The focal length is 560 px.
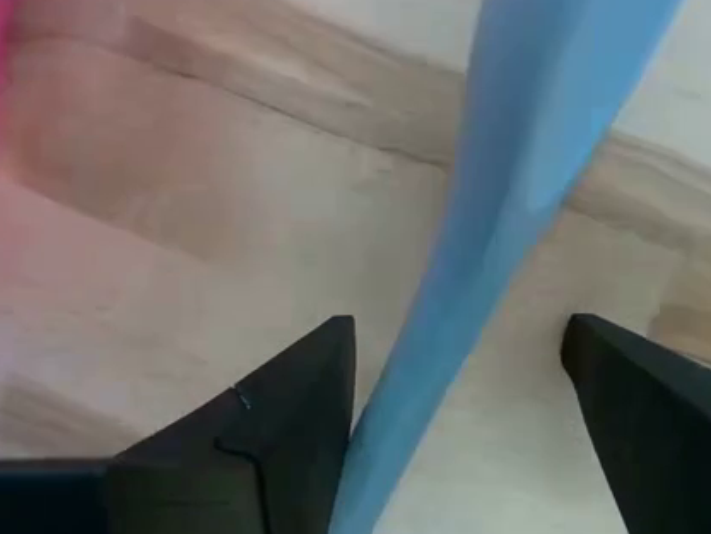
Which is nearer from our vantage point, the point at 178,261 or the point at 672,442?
the point at 672,442

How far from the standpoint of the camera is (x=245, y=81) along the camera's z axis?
0.113 m

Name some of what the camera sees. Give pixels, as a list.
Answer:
- grey-blue spoon [539,134]

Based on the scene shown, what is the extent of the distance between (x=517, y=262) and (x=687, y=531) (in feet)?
0.175

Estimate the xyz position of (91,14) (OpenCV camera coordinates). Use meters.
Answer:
(-0.053, -0.052, 0.118)

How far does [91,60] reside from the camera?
12.0 cm

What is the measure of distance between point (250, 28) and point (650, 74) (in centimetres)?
7.6

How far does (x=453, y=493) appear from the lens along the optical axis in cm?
11.7

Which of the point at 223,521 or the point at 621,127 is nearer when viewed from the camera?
the point at 223,521

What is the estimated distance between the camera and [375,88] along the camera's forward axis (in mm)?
107

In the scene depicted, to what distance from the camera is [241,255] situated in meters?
0.120

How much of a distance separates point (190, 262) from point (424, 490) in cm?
6.9

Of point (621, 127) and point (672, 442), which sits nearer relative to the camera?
point (672, 442)

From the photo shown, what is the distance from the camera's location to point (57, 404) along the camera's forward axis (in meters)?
0.139

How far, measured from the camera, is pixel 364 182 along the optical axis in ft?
0.363

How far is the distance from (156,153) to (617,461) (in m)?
0.105

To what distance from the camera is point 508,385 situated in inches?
4.35

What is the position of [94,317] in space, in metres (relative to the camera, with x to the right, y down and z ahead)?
(-0.057, 0.011, 0.132)
